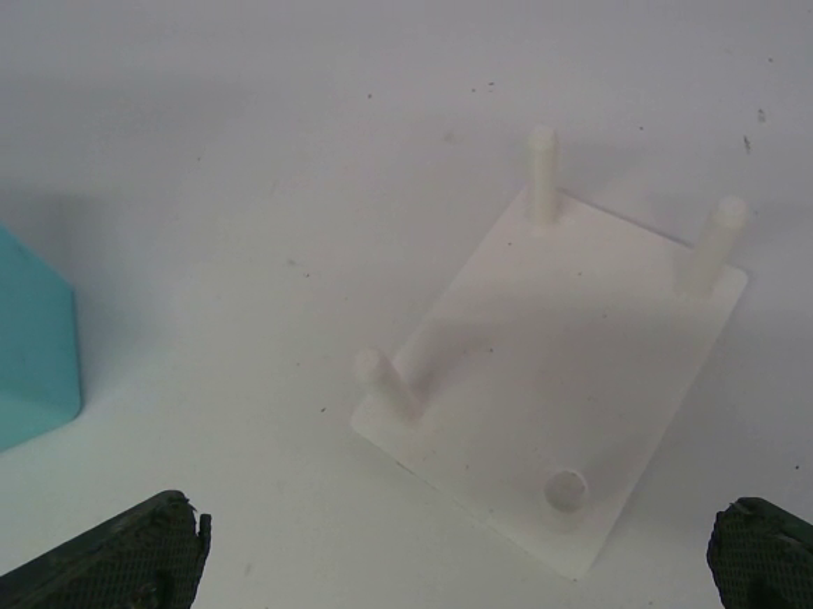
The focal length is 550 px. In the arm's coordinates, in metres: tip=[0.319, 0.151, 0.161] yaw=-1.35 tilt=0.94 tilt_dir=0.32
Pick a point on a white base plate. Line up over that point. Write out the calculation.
White base plate: pixel (560, 352)
Where the gripper would land: (502, 578)
Offset right in the image: about 0.033 m
Offset up in the image: about 0.097 m
Image right, in the arm's axes = (cos(yaw), sin(yaw)) = (cos(-1.35), sin(-1.35)) = (0.219, -0.976)
Image up, in the arm's axes = (-sin(yaw), cos(yaw)) = (0.976, 0.219)
Move = offset right * image right + offset up * image up = 0.033 * (0.219, -0.976) + 0.097 * (0.976, 0.219) = (0.102, -0.011) m
Target = tip + move = (0.319, 0.151) + (0.102, -0.011) = (0.421, 0.140) m
Length of the move = sqrt(0.102^2 + (-0.011)^2) = 0.103 m
Already lined up (within 0.02 m)? 0.103 >= 0.02, so no
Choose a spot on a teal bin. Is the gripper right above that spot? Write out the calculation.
Teal bin: pixel (38, 335)
Where the gripper would land: (502, 578)
Offset right in the image: about -0.231 m
Offset up in the image: about 0.116 m
Image right, in the arm's axes = (cos(yaw), sin(yaw)) = (cos(-1.35), sin(-1.35)) = (0.219, -0.976)
Image up, in the arm's axes = (-sin(yaw), cos(yaw)) = (0.976, 0.219)
Move = offset right * image right + offset up * image up = -0.231 * (0.219, -0.976) + 0.116 * (0.976, 0.219) = (0.063, 0.251) m
Target = tip + move = (0.319, 0.151) + (0.063, 0.251) = (0.382, 0.402) m
Length of the move = sqrt(0.063^2 + 0.251^2) = 0.259 m
Lined up (within 0.02 m)? 0.259 >= 0.02, so no
